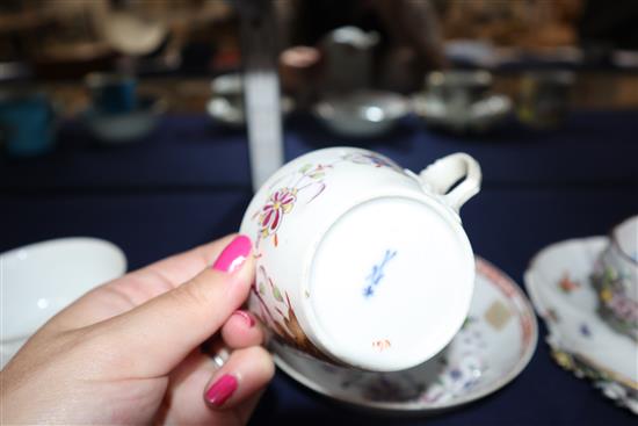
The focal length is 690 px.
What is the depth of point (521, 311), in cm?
34.6
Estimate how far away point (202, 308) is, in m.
0.289
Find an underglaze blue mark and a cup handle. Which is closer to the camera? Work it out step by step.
Underglaze blue mark: at (377, 274), depth ≈ 26.1 cm
Cup handle: at (452, 175), depth ≈ 30.0 cm
Compare the depths: 26.1 < 30.0
Closer to the camera: underglaze blue mark
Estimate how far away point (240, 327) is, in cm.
30.7
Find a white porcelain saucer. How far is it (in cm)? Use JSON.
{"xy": [450, 369], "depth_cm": 33.3}
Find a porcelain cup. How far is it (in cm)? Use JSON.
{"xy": [363, 257], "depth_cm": 26.0}
